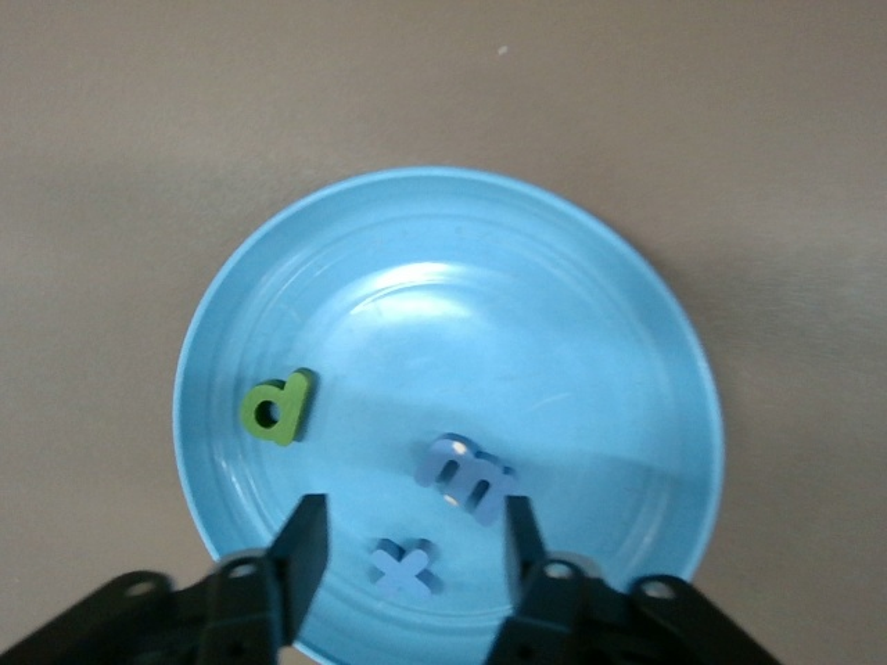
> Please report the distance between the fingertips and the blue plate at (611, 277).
10.6 centimeters.
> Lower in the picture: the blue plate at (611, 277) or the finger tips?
The finger tips.
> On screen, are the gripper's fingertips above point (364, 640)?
Yes.
